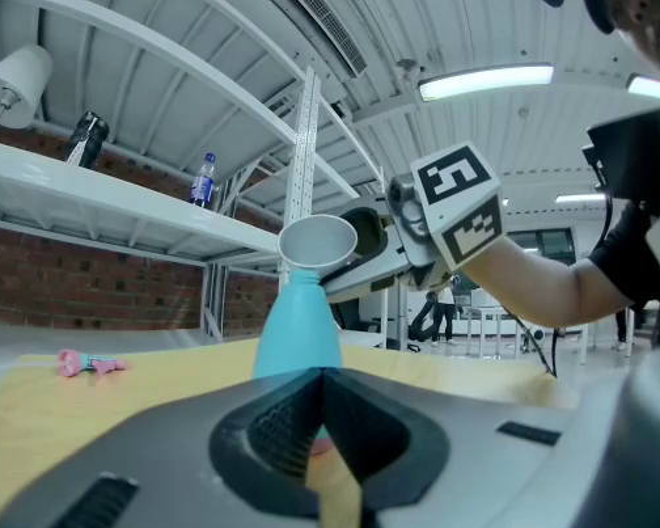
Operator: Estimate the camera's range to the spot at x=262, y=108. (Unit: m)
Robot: Looks like 0.520 metres.
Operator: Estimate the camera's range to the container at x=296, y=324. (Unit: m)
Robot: Looks like 0.137 metres.
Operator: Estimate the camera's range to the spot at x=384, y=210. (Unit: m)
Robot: Looks like 0.214 metres.
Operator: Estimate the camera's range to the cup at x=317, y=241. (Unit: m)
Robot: Looks like 0.223 metres.
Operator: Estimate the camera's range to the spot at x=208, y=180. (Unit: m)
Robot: Looks like 0.486 metres.
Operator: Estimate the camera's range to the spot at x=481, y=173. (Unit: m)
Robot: Looks like 0.125 metres.
